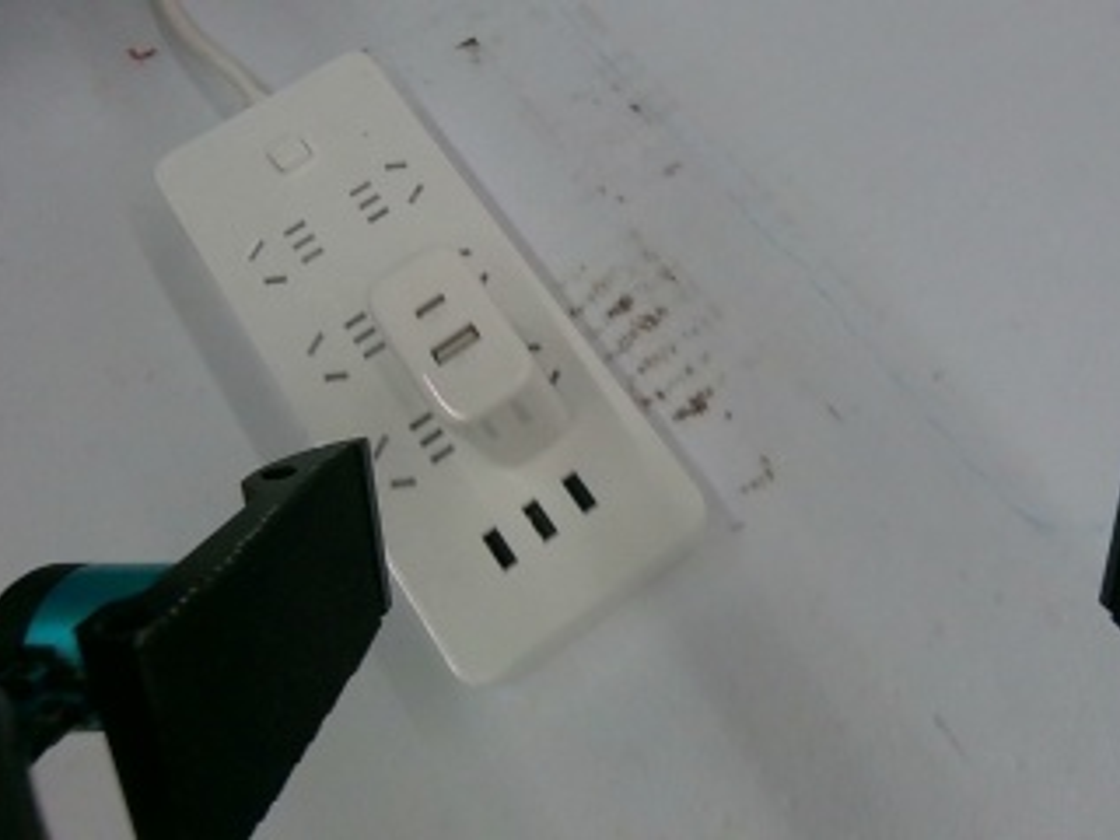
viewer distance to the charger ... 23.2 cm
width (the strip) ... 8.6 cm
